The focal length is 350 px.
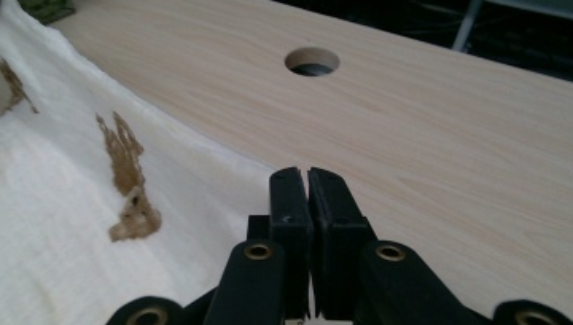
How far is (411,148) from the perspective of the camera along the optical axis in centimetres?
23.9

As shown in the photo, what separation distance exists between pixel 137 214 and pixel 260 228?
14.4 centimetres

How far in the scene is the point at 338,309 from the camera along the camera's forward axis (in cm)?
7.7

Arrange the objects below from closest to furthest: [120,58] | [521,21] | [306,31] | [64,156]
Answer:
[64,156] < [120,58] < [306,31] < [521,21]

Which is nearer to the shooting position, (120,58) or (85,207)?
(85,207)

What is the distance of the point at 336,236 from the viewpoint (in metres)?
0.074

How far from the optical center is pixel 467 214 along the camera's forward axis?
0.204 metres

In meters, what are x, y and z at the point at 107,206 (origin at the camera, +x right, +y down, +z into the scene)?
(-0.112, 0.027, 0.209)

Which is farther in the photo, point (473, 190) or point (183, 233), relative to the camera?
point (473, 190)

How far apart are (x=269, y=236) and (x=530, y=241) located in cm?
17.6

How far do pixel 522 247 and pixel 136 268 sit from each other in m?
0.209

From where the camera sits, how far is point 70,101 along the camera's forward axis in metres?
0.222

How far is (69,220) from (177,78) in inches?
5.86

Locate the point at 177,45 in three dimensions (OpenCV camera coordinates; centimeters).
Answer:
(-10.7, -11.4, 33.5)

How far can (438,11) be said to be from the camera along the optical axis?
158.8 cm

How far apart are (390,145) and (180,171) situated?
143 millimetres

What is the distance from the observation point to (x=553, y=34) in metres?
1.552

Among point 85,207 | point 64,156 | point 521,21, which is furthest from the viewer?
point 521,21

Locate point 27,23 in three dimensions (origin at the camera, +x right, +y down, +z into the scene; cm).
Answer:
(-17.6, -9.5, 22.6)

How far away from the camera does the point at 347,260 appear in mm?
75

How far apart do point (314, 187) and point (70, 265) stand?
16.3 centimetres

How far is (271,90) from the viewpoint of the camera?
0.285m

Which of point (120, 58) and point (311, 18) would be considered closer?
point (120, 58)
